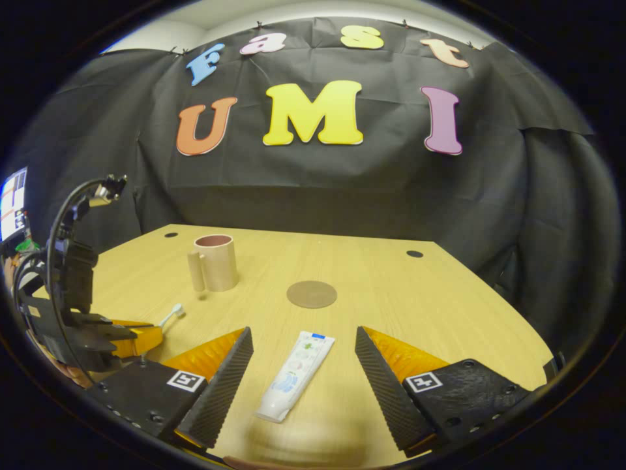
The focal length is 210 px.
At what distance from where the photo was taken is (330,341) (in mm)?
255

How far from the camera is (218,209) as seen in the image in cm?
78.9

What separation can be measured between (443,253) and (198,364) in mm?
717

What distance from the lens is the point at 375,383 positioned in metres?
0.087

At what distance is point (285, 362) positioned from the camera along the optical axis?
0.694 feet

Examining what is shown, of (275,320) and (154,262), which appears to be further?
(154,262)

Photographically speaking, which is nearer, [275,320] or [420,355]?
[420,355]

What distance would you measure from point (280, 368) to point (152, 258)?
0.511 metres

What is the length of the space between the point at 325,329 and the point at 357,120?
28.06 inches

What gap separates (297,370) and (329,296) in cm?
19.4

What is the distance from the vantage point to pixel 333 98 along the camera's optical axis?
60.9 cm

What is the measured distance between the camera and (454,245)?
2.201 ft

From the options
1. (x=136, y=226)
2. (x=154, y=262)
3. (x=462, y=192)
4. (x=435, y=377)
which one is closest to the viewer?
(x=435, y=377)

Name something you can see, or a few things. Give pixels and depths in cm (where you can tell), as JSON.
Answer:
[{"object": "toothbrush", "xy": [176, 310], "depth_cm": 26.8}, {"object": "cup", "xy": [215, 262], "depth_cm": 34.7}, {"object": "white toothpaste tube", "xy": [294, 376], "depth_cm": 18.7}, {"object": "bright screen", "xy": [12, 202]}, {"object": "round brown coaster", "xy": [311, 295], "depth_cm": 38.0}, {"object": "wooden table", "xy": [385, 307], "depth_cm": 34.1}]

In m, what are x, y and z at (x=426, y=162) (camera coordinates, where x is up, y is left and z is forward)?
(0.284, -0.389, 0.597)

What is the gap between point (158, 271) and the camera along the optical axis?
40.8cm

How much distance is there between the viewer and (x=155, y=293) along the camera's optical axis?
32.1 centimetres

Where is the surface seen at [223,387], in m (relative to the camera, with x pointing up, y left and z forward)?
(-0.089, 0.046, 0.072)
